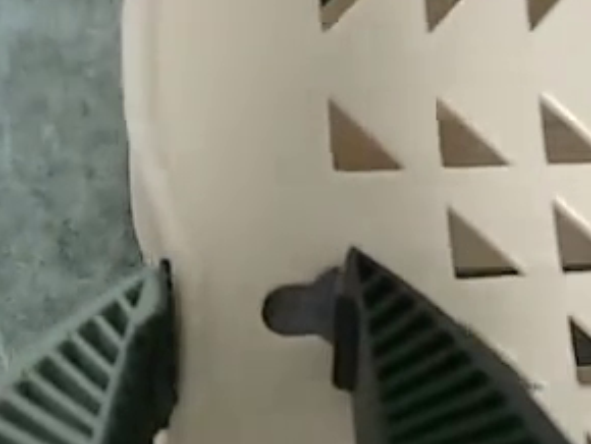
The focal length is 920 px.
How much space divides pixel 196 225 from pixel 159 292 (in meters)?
0.01

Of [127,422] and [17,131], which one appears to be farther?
[17,131]

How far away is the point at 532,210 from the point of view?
0.470 ft

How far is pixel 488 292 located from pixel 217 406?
4.3cm

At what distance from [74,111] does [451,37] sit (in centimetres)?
6.4

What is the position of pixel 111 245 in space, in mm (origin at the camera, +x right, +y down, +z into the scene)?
(-31, 4, 156)

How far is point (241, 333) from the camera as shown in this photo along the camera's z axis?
0.13 m

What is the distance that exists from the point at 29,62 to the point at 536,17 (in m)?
0.08

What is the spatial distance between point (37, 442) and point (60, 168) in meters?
0.07

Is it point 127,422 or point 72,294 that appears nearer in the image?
point 127,422

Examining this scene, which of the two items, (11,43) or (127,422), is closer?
(127,422)

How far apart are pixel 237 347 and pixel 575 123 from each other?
0.06 m

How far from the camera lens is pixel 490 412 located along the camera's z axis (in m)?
0.10

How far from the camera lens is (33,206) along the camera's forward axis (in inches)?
6.06

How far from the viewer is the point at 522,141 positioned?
5.69 inches

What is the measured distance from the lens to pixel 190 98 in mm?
134

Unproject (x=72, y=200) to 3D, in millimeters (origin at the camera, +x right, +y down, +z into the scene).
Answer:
(-38, -4, 155)

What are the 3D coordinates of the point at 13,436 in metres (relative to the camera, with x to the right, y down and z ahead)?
(-0.029, 0.022, 0.096)

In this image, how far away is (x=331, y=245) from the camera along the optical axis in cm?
13.5

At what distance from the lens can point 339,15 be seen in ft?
0.46

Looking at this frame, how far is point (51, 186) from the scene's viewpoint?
15.5 cm
